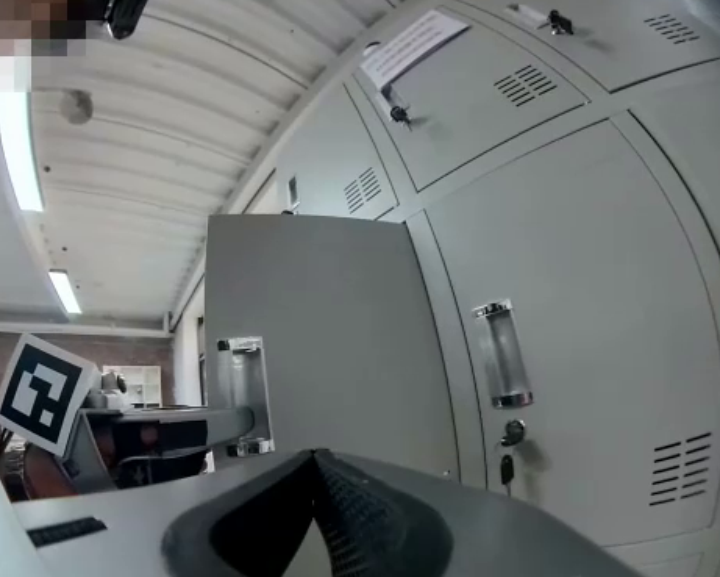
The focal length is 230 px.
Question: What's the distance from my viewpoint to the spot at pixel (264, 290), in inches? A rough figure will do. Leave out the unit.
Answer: 9

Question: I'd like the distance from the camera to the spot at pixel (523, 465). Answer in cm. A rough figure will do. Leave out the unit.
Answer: 18

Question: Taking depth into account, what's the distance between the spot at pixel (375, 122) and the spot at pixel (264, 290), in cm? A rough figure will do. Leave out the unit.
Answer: 38

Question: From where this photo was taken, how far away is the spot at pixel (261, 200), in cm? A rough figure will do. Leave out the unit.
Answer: 168

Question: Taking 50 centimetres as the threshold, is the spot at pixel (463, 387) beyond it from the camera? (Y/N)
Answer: N

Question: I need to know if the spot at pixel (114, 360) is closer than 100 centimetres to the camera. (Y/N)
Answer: N

